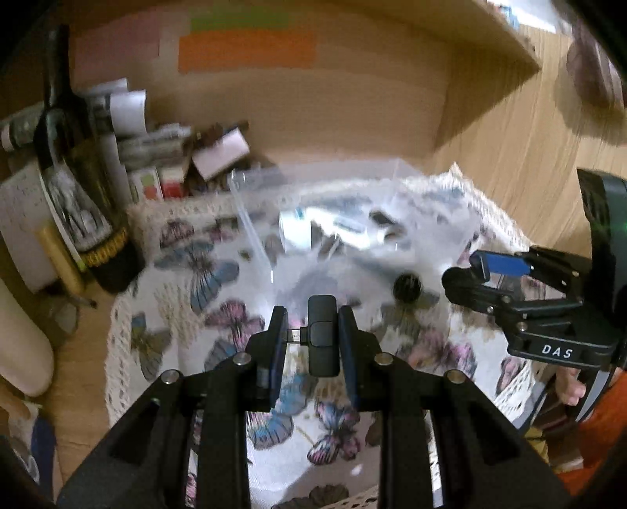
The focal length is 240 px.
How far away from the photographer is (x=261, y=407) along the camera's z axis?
6.5 cm

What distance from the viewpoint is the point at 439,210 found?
0.383 metres

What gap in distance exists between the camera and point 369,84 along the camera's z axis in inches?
13.53

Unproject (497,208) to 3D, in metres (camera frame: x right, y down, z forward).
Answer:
(0.361, -0.087, 0.362)

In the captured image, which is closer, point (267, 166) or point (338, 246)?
point (338, 246)

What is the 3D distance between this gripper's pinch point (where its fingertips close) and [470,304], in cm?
10.5

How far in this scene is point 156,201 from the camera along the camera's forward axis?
238 mm

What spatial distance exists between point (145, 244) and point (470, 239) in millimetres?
474

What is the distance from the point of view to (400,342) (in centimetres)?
19.8

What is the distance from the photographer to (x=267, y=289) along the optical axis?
0.751ft

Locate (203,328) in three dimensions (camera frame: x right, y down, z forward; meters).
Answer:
(-0.095, 0.066, 0.188)

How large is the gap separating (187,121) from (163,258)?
210 mm

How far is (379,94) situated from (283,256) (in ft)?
1.154

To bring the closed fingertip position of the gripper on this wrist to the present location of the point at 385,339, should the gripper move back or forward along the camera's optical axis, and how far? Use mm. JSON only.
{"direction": "forward", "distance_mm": 69}

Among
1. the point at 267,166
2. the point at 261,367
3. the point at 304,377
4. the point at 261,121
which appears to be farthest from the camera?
the point at 267,166

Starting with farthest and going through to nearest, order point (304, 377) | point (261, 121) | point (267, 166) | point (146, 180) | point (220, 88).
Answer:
point (267, 166) → point (261, 121) → point (220, 88) → point (146, 180) → point (304, 377)

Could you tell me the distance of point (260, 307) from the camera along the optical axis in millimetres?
212

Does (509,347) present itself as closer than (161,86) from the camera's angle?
Yes

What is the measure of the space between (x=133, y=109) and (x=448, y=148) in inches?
22.53

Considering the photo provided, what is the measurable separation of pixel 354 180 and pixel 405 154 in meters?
0.185

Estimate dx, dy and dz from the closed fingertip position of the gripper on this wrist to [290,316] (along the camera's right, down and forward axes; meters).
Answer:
(-0.020, 0.022, 0.077)

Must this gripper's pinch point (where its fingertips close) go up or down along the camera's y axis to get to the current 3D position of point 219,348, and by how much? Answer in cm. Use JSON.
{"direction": "down", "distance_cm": 4.3}

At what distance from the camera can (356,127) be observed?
15.68 inches

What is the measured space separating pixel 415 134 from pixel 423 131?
0.083ft

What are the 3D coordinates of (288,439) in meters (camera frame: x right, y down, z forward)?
(-0.017, 0.130, 0.130)

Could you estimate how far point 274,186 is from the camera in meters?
0.286
